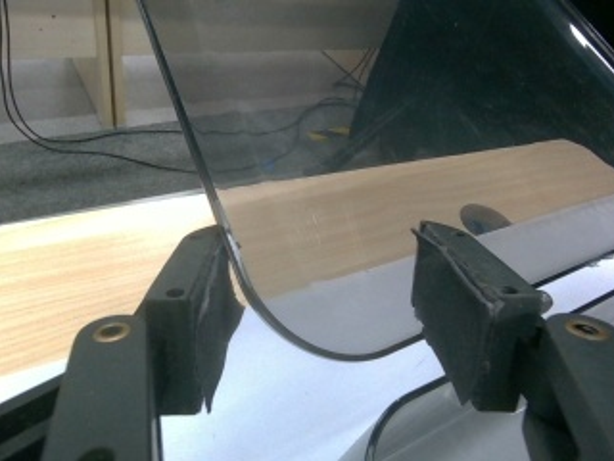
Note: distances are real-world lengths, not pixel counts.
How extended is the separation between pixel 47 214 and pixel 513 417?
1.13 m

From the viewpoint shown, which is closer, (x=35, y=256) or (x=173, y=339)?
(x=173, y=339)

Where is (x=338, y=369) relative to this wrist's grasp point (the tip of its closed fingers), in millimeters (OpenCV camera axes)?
(12, 57, 81)

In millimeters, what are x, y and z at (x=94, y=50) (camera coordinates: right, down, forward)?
(-584, -494, 1107)

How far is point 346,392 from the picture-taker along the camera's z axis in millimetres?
188

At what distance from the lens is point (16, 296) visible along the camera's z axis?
0.642ft

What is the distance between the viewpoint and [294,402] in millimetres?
179

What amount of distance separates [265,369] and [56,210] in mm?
1068

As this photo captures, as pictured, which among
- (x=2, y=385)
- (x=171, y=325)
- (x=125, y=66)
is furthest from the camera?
(x=125, y=66)

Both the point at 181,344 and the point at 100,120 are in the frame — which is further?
the point at 100,120

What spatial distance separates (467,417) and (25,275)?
228 millimetres

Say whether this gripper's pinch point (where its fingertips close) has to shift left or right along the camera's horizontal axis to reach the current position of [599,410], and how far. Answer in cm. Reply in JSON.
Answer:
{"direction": "right", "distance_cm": 3.1}

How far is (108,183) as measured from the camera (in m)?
1.15

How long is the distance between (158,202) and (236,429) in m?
0.16

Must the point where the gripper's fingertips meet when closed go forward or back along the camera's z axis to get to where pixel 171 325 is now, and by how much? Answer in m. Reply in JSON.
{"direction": "back", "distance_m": 0.050}

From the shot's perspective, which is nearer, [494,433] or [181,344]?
[181,344]

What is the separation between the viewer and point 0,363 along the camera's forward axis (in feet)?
0.57

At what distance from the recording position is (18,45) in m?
0.98

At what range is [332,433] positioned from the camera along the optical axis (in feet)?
0.57

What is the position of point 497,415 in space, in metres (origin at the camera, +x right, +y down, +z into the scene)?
(0.090, 0.088, 0.203)

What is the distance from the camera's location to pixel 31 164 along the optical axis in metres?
1.12

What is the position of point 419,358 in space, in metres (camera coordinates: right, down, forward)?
(0.055, 0.063, 0.208)

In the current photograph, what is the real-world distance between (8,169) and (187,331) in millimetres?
1305

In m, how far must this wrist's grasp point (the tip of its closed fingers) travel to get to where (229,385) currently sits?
0.09

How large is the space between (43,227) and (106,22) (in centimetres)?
108.2

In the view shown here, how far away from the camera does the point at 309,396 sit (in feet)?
0.60

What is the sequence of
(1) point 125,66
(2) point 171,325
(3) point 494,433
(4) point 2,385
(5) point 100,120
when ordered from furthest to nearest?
(1) point 125,66, (5) point 100,120, (3) point 494,433, (4) point 2,385, (2) point 171,325
